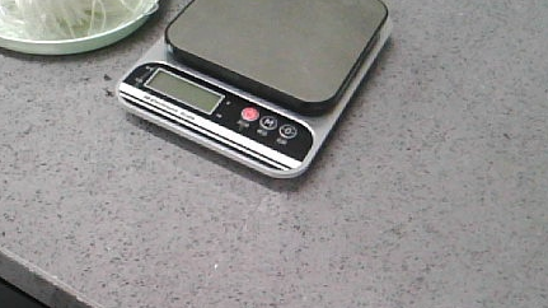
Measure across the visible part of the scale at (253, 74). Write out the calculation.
Actual span ≈ 14.1 cm
Edge pixels: (182, 11), (343, 109)
Span in the image = √((343 − 182)² + (109 − 11)²) = 188 px
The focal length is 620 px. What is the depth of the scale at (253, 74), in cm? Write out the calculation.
Distance from the camera = focal length × actual span ÷ span in the image = 620 × 14.1 ÷ 188 = 46.5 cm
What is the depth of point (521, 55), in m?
0.53
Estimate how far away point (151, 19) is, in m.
0.52
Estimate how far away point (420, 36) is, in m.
0.53
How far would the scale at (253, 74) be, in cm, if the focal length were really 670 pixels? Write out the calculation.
Distance from the camera = focal length × actual span ÷ span in the image = 670 × 14.1 ÷ 188 = 50.2 cm
